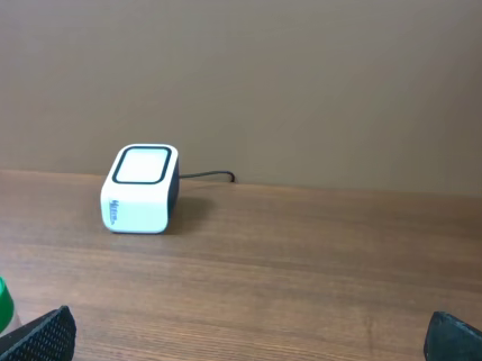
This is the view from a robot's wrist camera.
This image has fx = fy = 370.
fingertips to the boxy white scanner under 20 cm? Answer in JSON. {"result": false}
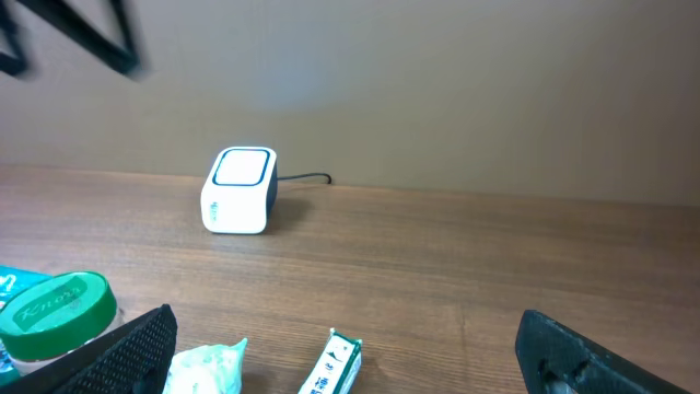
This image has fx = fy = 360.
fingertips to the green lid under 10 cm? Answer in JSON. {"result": false}
